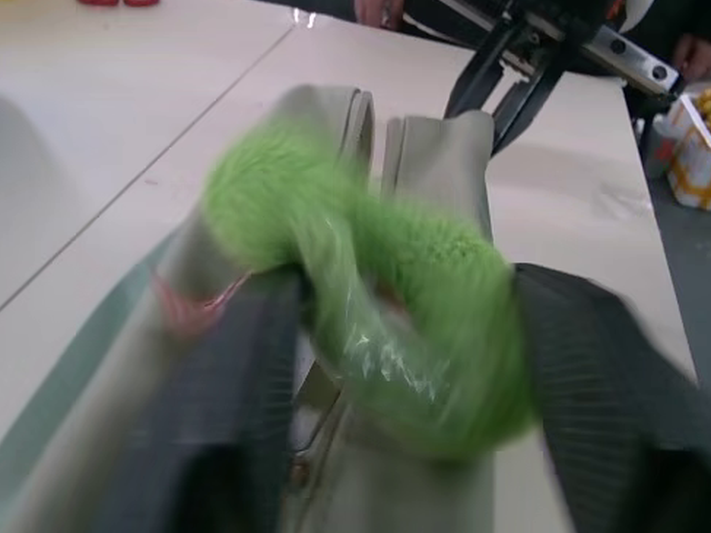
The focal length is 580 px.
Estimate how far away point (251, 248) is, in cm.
10.2
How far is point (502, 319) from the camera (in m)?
0.099
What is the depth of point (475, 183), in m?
0.155
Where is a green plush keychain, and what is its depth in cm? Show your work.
Position in the image: (438, 376)
Opposite edges: (257, 129), (515, 434)
Apparent size = √((515 − 257)² + (434 − 129)²) = 399 px
True size ≈ 7.0 cm
Depth = focal length × true size / apparent size = 580 × 7.0 / 399 = 10.2 cm
